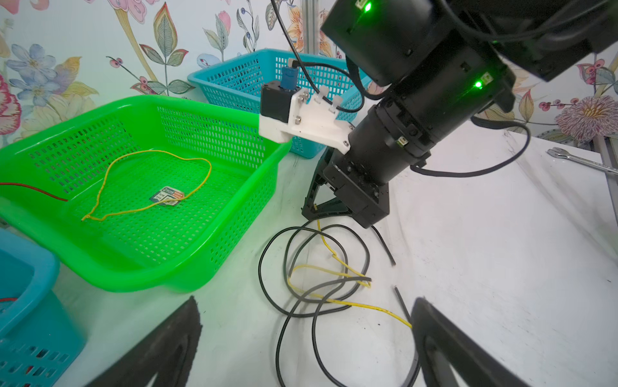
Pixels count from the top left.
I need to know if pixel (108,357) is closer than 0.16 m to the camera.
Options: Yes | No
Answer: No
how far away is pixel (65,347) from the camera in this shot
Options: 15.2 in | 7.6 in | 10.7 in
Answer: 7.6 in
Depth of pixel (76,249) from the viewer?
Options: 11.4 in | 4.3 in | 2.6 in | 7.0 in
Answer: 7.0 in
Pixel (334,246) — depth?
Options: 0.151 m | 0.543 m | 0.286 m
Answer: 0.286 m
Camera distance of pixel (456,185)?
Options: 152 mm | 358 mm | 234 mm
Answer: 358 mm
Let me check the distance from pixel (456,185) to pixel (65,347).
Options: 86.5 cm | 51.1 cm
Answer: 51.1 cm
